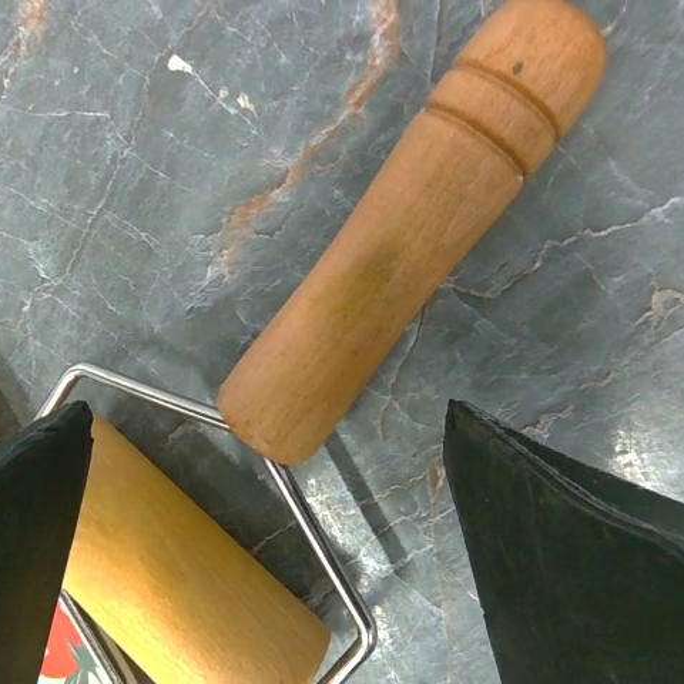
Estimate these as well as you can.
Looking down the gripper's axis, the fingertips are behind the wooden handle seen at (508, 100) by 34 millimeters.
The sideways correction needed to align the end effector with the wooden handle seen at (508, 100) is 48 millimeters to the right.
